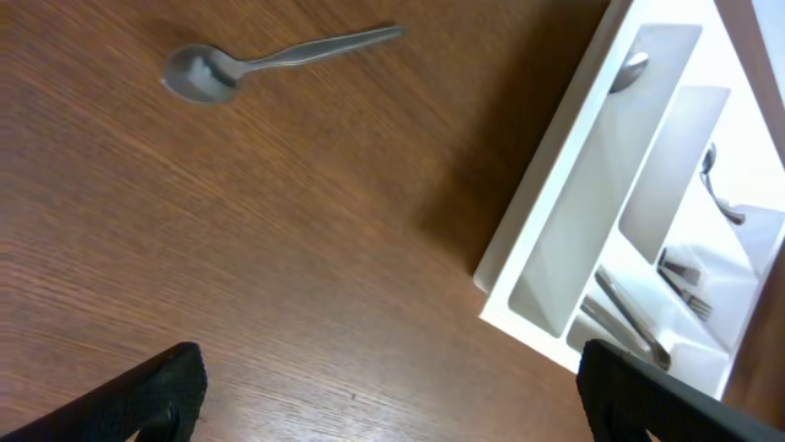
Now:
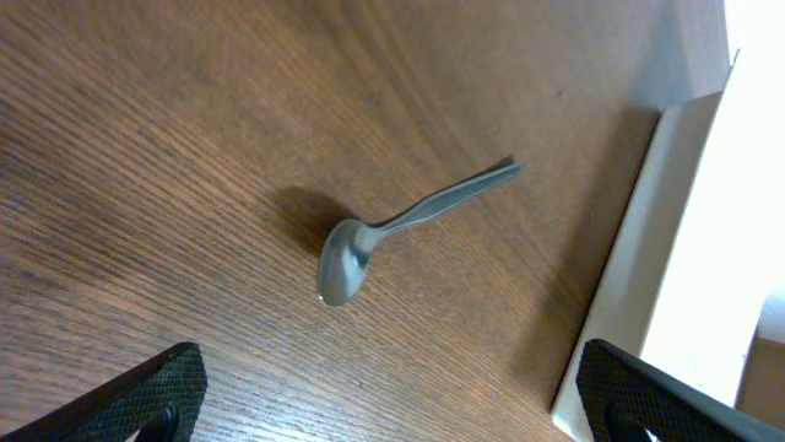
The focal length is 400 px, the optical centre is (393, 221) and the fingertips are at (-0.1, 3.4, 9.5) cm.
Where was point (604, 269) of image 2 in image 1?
[536, 152]
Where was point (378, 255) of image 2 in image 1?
[246, 85]
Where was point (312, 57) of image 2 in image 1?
out of view
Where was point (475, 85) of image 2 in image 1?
out of view
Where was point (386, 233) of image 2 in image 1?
[252, 68]
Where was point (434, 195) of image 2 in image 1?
[302, 44]
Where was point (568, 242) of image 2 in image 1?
[480, 115]
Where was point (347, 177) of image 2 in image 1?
[211, 18]
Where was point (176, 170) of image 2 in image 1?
out of view
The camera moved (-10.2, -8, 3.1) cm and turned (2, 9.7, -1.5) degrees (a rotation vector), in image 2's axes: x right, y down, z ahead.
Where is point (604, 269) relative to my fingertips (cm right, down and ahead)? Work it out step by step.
Same point in image 1: (536, 152)
Lens distortion: small
Without the rotation = (536, 152) rotated by (-2, -9.7, 1.5) degrees = (464, 172)
Disparity in x = 464 − 604 = -140 px
Pixels from centre = 464 − 393 = 71 px
Depth = (focal length × move right − pixels from centre × move ahead) / disparity = (400 × (-10.2) − 71 × 3.1) / (-140) = (-4080 − 220.1) / (-140) = -4300.1 / (-140) = 30.7 cm
Right of the camera = (x − centre x) × depth / focal length = (604 − 393) × 30.7 / 400 = 16.2 cm
Down from the camera = (y − centre y) × depth / focal length = (269 − 221) × 30.7 / 400 = 3.7 cm
Offset = (right, down, depth) − fingertips = (16.2, 3.7, 30.7) − (-0.1, 3.4, 9.5) = (16.3, 0.3, 21.2) cm
Between the fingers? no
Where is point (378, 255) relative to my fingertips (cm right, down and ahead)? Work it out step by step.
Same point in image 1: (246, 85)
Lens distortion: small
Without the rotation = (246, 85) rotated by (-2, -9.7, 1.5) degrees = (169, 85)
Disparity in x = 169 − 378 = -209 px
Pixels from centre = 169 − 393 = -224 px
Depth = (focal length × move right − pixels from centre × move ahead) / disparity = (400 × (-10.2) − (-224) × 3.1) / (-209) = (-4080 − (-694.4)) / (-209) = -3385.6 / (-209) = 16.2 cm
Right of the camera = (x − centre x) × depth / focal length = (378 − 393) × 16.2 / 400 = -0.6 cm
Down from the camera = (y − centre y) × depth / focal length = (255 − 221) × 16.2 / 400 = 1.4 cm
Offset = (right, down, depth) − fingertips = (-0.6, 1.4, 16.2) − (-0.1, 3.4, 9.5) = (-0.5, -2.0, 6.7) cm
Between the fingers? no
